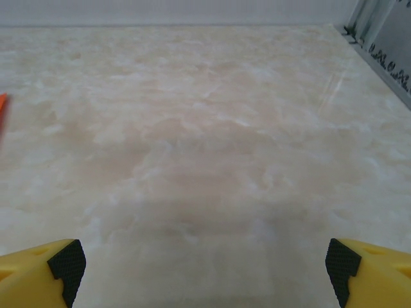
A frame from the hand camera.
Question: To get the tool pointing straight at the paper plane located at (1, 105), which way do I go and by how much? Reply in plain English.
Answer: Along its own axes, the gripper should go toward the paper plane located at (1, 105) by 7.9 inches to the left and 0.4 inches up.

Question: Project the fingertip-to-paper plane located at (1, 105) vector onto the approach axis: how long is it? Reply in plain English.
Answer: The paper plane located at (1, 105) lies ahead of the gripper tips, along the gripper axis, by 6.9 inches.

